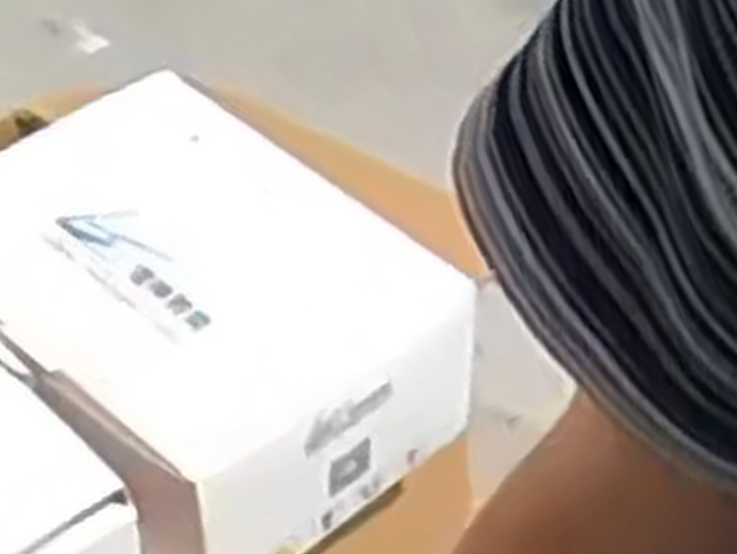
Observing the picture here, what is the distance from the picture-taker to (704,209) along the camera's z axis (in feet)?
1.02

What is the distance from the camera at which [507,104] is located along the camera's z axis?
36.6 cm

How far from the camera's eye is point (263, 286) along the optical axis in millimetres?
887

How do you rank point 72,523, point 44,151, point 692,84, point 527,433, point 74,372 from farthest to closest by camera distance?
point 527,433 → point 44,151 → point 74,372 → point 72,523 → point 692,84

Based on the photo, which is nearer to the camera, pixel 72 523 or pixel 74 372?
pixel 72 523

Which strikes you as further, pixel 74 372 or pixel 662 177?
pixel 74 372

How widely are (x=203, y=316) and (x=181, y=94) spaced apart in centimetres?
18.4

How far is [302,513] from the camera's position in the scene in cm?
87.0

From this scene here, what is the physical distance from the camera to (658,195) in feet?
1.07

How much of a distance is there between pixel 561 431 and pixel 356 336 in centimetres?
43.1

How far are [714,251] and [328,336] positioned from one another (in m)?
0.56

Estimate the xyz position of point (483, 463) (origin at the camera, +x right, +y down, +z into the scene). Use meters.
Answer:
(0.097, 0.158, 1.336)

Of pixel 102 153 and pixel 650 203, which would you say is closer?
pixel 650 203

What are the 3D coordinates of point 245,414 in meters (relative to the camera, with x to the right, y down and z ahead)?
(-0.063, 0.071, 0.823)

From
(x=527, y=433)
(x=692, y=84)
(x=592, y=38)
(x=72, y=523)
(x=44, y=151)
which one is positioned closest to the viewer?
(x=692, y=84)

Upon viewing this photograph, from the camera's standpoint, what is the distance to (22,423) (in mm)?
801

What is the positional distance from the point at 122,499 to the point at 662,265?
487 millimetres

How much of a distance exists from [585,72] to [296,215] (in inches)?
23.43

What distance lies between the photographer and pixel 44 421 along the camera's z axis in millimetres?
804

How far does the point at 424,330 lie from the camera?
864mm

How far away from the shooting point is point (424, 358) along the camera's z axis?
0.87 meters

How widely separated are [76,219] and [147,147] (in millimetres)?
66

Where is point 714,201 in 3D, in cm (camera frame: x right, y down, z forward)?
(6.8, -1.5, 30.9)
